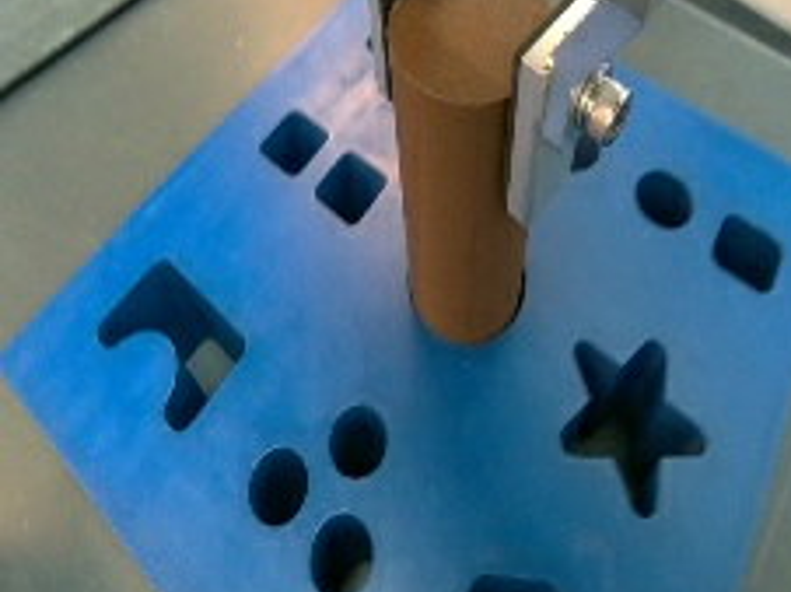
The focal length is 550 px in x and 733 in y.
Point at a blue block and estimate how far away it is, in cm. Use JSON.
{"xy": [246, 387], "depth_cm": 18.5}
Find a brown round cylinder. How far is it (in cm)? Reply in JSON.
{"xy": [460, 29], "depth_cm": 12.9}
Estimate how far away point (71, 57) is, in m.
0.336
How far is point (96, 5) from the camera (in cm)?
34.4
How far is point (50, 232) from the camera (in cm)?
27.7
